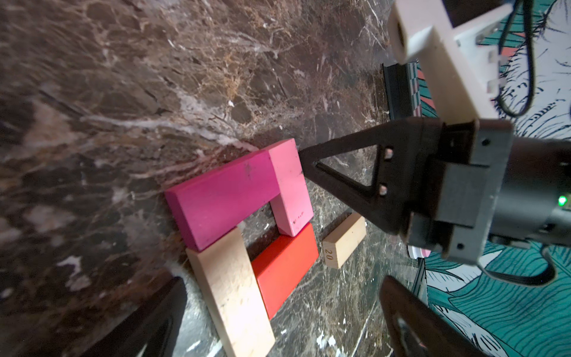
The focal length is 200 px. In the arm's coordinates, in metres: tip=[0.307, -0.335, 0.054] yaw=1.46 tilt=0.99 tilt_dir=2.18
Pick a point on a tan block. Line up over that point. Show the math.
Tan block: at (221, 264)
Going straight down, the gripper lands at: (248, 274)
Gap right in the picture ≈ -0.017 m
Gap up in the picture ≈ 0.008 m
Picture right, in the arm's axes = (cos(yaw), sin(yaw)) = (cos(1.46), sin(1.46)) = (0.111, 0.994)
Picture up, in the arm's axes = (-sin(yaw), cos(yaw)) = (-0.994, 0.111)
Move = gap right * picture right + gap up * picture up = -0.017 * (0.111, 0.994) + 0.008 * (-0.994, 0.111) = (-0.010, -0.016) m
Goal = tip + move = (0.307, -0.335) + (-0.010, -0.016) = (0.297, -0.351) m
Length of the move = sqrt((-0.010)^2 + (-0.016)^2) = 0.019 m
Already lined up (within 0.02 m)? 0.019 < 0.02, so yes
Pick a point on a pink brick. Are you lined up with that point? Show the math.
Pink brick: at (213, 201)
Going straight down, the gripper lands at: (248, 274)
Gap right in the picture ≈ -0.023 m
Gap up in the picture ≈ 0.038 m
Picture right, in the arm's axes = (cos(yaw), sin(yaw)) = (cos(1.46), sin(1.46)) = (0.111, 0.994)
Picture up, in the arm's axes = (-sin(yaw), cos(yaw)) = (-0.994, 0.111)
Move = gap right * picture right + gap up * picture up = -0.023 * (0.111, 0.994) + 0.038 * (-0.994, 0.111) = (-0.040, -0.019) m
Goal = tip + move = (0.307, -0.335) + (-0.040, -0.019) = (0.267, -0.354) m
Length of the move = sqrt((-0.040)^2 + (-0.019)^2) = 0.044 m
Lined up (within 0.02 m)? 0.044 >= 0.02, so no
